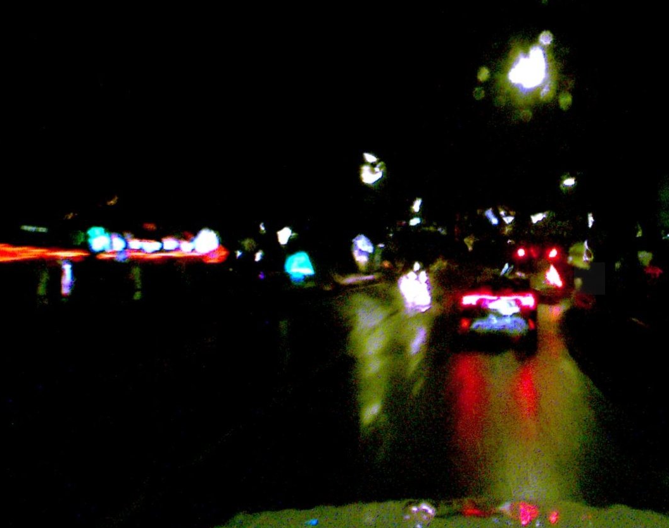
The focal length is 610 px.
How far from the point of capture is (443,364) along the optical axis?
1016cm

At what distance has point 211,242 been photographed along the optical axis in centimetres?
5013

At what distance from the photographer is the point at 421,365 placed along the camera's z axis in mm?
10052

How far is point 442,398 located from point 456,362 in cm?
323

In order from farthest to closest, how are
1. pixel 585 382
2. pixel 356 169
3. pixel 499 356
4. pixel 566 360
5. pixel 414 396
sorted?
1. pixel 356 169
2. pixel 499 356
3. pixel 566 360
4. pixel 585 382
5. pixel 414 396

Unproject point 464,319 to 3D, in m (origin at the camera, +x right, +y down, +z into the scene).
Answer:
(2.66, 1.11, 12.29)

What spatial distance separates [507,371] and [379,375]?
385 cm

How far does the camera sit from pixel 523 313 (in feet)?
39.3

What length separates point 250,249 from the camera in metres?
27.1

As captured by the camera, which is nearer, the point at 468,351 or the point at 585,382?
the point at 585,382

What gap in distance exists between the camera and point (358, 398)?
7.60 m

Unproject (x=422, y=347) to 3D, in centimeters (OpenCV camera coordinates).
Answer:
(180, 169, 1236)

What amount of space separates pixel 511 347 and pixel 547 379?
3549 mm

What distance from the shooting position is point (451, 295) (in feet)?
40.4

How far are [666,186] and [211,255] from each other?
4279cm

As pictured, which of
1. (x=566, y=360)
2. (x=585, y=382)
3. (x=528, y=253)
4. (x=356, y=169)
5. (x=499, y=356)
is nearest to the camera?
(x=585, y=382)

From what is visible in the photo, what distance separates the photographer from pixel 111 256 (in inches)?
1688

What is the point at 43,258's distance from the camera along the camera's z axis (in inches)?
1781

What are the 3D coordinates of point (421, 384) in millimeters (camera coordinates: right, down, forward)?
(1187, 1614, 8259)

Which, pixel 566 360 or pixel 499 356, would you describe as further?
pixel 499 356

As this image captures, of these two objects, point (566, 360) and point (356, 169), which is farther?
point (356, 169)

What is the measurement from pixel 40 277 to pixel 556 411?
51.4 metres

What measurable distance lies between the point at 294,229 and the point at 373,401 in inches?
1294
